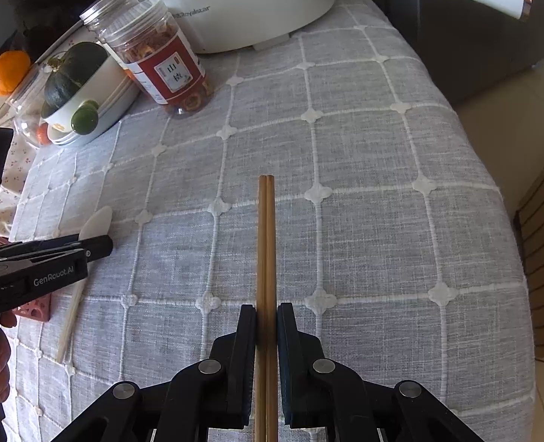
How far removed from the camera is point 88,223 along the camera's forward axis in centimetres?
21.8

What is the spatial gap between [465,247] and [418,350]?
2.63 inches

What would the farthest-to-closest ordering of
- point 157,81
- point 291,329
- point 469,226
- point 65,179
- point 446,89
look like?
1. point 446,89
2. point 65,179
3. point 157,81
4. point 469,226
5. point 291,329

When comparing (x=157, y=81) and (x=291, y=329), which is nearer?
(x=291, y=329)

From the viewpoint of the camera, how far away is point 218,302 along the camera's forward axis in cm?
16.5

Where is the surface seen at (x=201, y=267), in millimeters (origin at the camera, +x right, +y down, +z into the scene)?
(-48, 31, 179)

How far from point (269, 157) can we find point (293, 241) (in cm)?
6.9

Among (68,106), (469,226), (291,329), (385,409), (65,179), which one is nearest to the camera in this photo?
(385,409)

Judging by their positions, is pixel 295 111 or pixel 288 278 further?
pixel 295 111

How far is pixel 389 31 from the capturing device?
9.08 inches

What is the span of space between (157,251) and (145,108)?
7.41 inches

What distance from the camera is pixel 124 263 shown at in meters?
0.199

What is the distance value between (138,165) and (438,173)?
25.6 centimetres

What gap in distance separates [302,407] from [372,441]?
0.022 meters

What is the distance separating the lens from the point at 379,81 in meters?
0.202

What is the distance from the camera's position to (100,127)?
0.268 meters

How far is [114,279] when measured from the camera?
7.71 inches

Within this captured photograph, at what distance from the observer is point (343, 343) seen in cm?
13.5

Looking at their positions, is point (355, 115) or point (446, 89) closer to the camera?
point (355, 115)

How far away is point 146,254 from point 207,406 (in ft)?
0.523

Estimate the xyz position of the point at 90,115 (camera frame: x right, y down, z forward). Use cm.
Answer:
(-18.0, -10.9, 21.7)

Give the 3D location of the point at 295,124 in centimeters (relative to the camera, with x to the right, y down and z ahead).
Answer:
(1.9, -7.6, 20.5)

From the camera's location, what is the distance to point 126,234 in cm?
21.1
